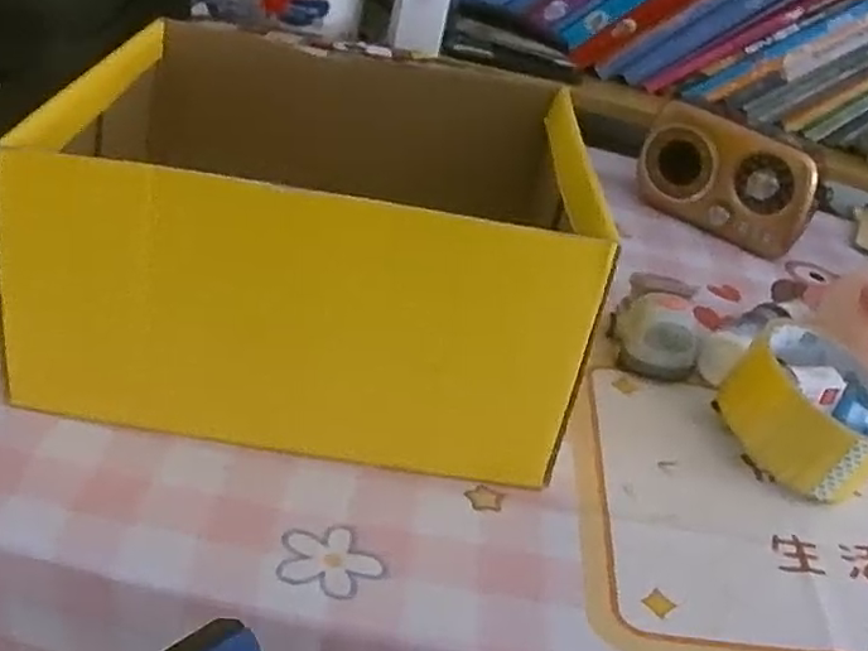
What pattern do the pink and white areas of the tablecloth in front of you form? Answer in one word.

Checkered

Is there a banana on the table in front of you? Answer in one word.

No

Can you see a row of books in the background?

Yes, at the top right.

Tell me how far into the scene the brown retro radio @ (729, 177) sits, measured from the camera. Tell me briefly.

The brown retro radio @ (729, 177) sits about 27.1 in away.

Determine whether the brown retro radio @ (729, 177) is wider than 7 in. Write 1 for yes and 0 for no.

0

